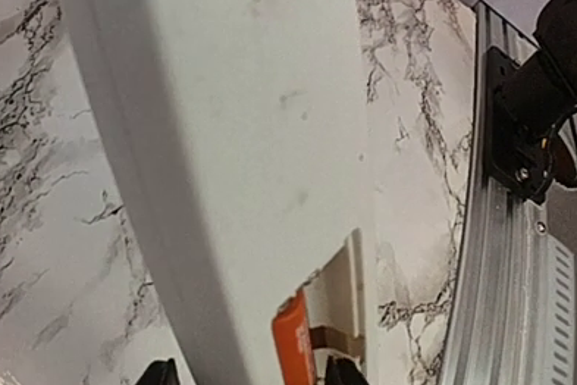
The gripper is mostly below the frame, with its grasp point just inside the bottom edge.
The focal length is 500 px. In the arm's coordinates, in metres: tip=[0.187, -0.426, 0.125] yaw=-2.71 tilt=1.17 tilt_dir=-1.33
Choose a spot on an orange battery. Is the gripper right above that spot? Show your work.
Orange battery: pixel (295, 365)
Where the gripper would land: (251, 382)
Offset right in the image ≈ -0.003 m
Offset up in the image ≈ -0.002 m
Image right, in the arm's axes = (cos(yaw), sin(yaw)) = (cos(-2.71), sin(-2.71)) = (-0.908, -0.418)
Image up, in the arm's axes = (-sin(yaw), cos(yaw)) = (0.418, -0.908)
Move = offset right * image right + offset up * image up = -0.003 * (-0.908, -0.418) + (-0.002) * (0.418, -0.908) = (0.002, 0.003) m
New position = tip + move = (0.187, -0.426) + (0.002, 0.003) = (0.189, -0.423) m
Distance to move = sqrt(0.002^2 + 0.003^2) = 0.004 m
Lined up (within 0.02 m)? 0.004 < 0.02, so yes
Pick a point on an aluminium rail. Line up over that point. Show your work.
Aluminium rail: pixel (502, 321)
Where the gripper would land: (251, 382)
Offset right in the image ≈ 0.228 m
Offset up in the image ≈ 0.063 m
Image right, in the arm's axes = (cos(yaw), sin(yaw)) = (cos(-2.71), sin(-2.71)) = (-0.908, -0.418)
Image up, in the arm's axes = (-sin(yaw), cos(yaw)) = (0.418, -0.908)
Move = offset right * image right + offset up * image up = 0.228 * (-0.908, -0.418) + 0.063 * (0.418, -0.908) = (-0.181, -0.153) m
New position = tip + move = (0.187, -0.426) + (-0.181, -0.153) = (0.006, -0.579) m
Distance to move = sqrt((-0.181)^2 + (-0.153)^2) = 0.237 m
Lined up before moving (within 0.02 m)? 0.237 >= 0.02, so no
